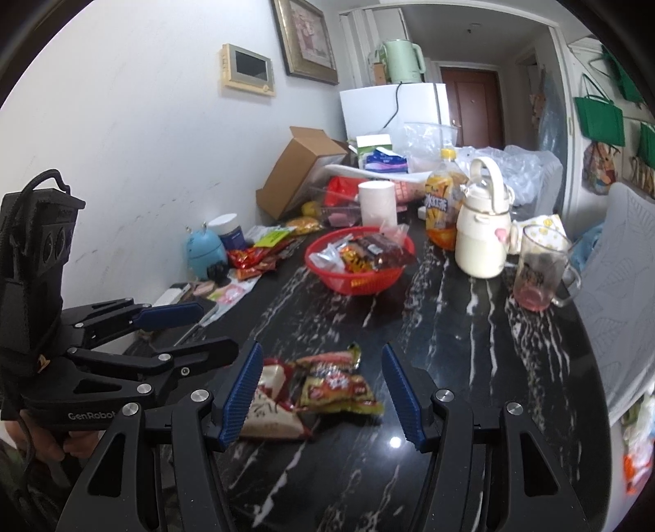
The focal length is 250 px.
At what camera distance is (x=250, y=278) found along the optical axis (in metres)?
0.49

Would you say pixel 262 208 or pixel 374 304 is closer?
pixel 374 304

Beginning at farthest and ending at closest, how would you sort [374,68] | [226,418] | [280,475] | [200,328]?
[374,68]
[200,328]
[280,475]
[226,418]

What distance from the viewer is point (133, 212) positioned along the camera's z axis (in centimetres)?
37.9

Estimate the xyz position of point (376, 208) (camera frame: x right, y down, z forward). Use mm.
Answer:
(106, -140, 476)

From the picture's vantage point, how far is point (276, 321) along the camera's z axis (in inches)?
14.91

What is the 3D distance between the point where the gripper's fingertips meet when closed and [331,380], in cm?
10.8

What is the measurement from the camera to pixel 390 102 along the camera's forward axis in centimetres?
89.9

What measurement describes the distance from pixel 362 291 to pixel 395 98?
39.55 inches

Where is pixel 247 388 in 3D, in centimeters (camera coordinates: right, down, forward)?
(-2.9, 4.1, 8.7)

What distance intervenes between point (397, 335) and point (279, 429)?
188 mm

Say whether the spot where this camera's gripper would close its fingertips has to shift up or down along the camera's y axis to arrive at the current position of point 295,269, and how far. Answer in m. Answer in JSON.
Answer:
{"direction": "up", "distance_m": 0.057}

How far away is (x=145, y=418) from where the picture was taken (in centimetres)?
5.8

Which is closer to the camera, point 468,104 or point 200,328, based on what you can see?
point 200,328

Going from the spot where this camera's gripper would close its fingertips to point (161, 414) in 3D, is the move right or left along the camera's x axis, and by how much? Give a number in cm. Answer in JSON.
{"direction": "left", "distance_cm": 5.4}

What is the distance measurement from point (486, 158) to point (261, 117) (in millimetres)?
668

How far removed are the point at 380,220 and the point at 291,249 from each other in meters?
0.22

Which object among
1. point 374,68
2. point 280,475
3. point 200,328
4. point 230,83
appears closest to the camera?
point 280,475

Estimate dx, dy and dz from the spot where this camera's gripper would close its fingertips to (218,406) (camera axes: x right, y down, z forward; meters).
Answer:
(-0.033, 0.003, -0.063)

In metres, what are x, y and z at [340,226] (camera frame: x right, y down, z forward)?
(0.048, -0.137, 0.642)

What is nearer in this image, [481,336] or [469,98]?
[481,336]

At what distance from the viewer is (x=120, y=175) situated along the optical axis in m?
0.34

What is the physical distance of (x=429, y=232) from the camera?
494 millimetres

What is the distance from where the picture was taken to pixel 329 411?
215 mm

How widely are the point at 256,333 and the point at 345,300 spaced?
0.15 metres

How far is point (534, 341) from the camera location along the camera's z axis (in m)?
0.24

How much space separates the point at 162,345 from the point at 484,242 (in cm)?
54.5
